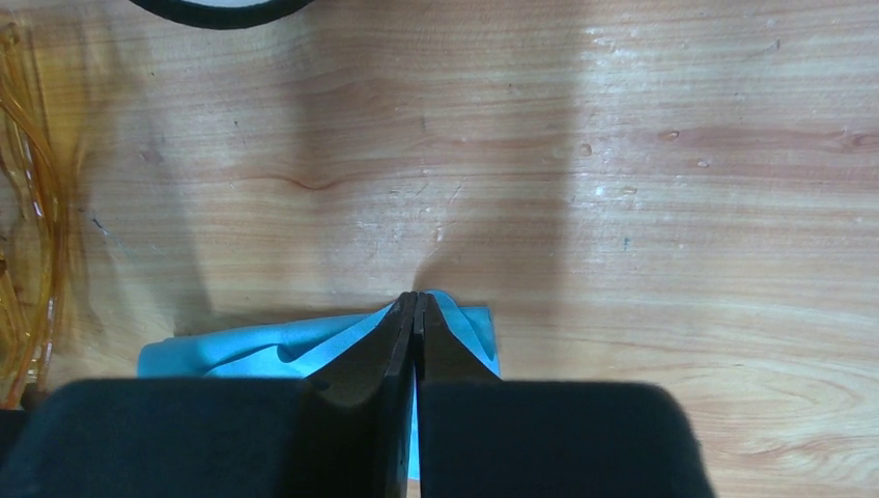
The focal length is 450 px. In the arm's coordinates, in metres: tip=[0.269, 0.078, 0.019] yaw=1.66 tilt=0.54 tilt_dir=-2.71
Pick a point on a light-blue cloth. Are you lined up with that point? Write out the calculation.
Light-blue cloth: pixel (285, 350)
Going straight down, the gripper lands at: (421, 298)
Offset right in the picture ≈ -0.050 m
Offset up in the picture ≈ -0.024 m
Picture right, in the arm's axes = (cos(yaw), sin(yaw)) = (cos(1.66), sin(1.66)) = (-0.089, 0.996)
Picture up, in the arm's axes = (-sin(yaw), cos(yaw)) = (-0.996, -0.089)
Move = offset right × picture right + offset up × picture up = -0.050 × (-0.089, 0.996) + (-0.024) × (-0.996, -0.089) = (0.028, -0.048) m
Target = tip + move = (0.269, 0.078) + (0.028, -0.048) = (0.297, 0.030) m
Distance to move = √(0.028² + (-0.048)²) = 0.056 m
Lined up (within 0.02 m)? 0.056 ≥ 0.02, so no
